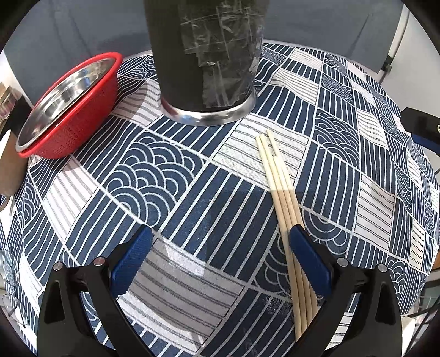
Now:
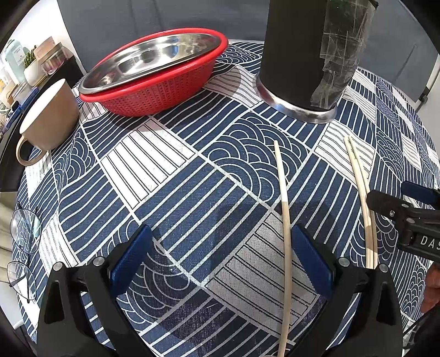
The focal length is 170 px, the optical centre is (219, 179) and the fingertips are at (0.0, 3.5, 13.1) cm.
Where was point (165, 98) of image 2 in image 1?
[77, 135]
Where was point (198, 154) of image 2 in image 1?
[100, 187]
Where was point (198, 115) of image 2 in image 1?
[104, 146]
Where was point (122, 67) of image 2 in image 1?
[48, 112]
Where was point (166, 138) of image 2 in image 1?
[80, 175]
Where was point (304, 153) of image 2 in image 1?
[199, 165]
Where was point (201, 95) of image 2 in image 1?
[109, 123]
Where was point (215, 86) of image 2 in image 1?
[121, 109]
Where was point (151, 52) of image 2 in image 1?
[68, 90]
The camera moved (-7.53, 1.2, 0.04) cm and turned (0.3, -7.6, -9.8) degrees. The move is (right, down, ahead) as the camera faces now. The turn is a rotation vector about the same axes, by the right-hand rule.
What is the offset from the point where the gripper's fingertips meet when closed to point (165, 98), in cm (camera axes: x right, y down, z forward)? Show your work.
Match in image 1: (77, 135)
Lens distortion: too large to triangulate
Estimated depth ≈ 13.6 cm
Right of the camera ≈ -4.8 cm
Down from the camera ≈ -7.4 cm
Offset = (right, down, depth) - fingertips = (-4.8, -7.4, 13.6) - (0.0, 3.5, 13.1) = (-4.8, -10.9, 0.5) cm
Between the fingers? no
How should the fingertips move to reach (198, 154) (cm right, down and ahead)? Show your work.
Match in image 1: (100, 187)
Lens distortion: too large to triangulate
Estimated depth ≈ 14.2 cm
Right of the camera = (x - centre x) * depth / focal length = (198 - 219) * 14.2 / 170 = -1.8 cm
Down from the camera = (y - centre y) * depth / focal length = (154 - 179) * 14.2 / 170 = -2.1 cm
Offset = (right, down, depth) - fingertips = (-1.8, -2.1, 14.2) - (0.0, 3.5, 13.1) = (-1.8, -5.6, 1.1) cm
Between the fingers? no
